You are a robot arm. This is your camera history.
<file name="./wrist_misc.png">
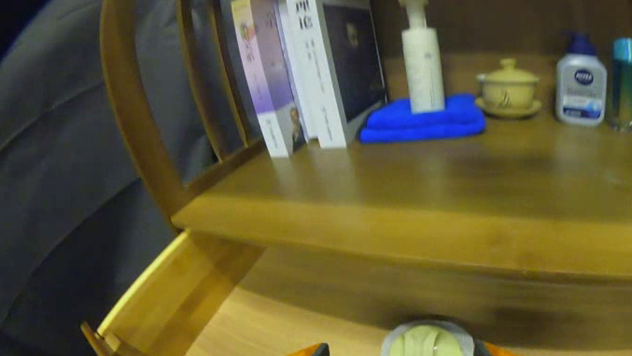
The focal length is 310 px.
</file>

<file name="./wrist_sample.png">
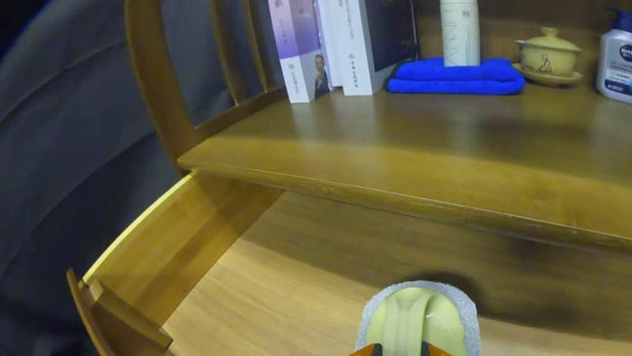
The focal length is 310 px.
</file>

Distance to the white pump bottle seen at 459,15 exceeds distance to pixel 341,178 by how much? 102 millimetres
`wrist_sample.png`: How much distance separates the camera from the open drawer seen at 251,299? 251 millimetres
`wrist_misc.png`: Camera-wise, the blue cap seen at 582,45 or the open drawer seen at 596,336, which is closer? the open drawer
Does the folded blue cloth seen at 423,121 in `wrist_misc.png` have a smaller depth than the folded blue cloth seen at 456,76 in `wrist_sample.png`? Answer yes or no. no
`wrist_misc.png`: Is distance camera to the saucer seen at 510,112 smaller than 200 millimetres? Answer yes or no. no
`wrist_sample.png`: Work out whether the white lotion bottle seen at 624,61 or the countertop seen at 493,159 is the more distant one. the white lotion bottle
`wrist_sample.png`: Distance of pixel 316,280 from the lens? 249 millimetres
